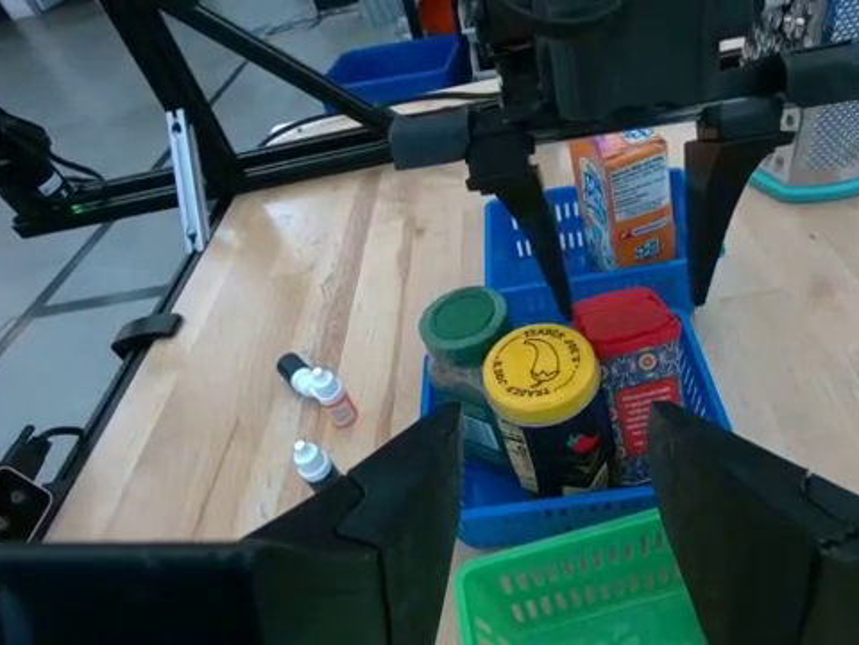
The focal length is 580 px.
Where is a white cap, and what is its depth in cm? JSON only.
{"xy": [312, 459], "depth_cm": 32.5}
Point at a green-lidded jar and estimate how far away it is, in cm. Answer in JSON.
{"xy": [464, 323], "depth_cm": 27.5}
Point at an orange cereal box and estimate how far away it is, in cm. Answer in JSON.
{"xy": [620, 160], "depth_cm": 33.1}
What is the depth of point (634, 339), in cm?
26.3
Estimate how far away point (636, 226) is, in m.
0.360
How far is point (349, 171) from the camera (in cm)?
66.6
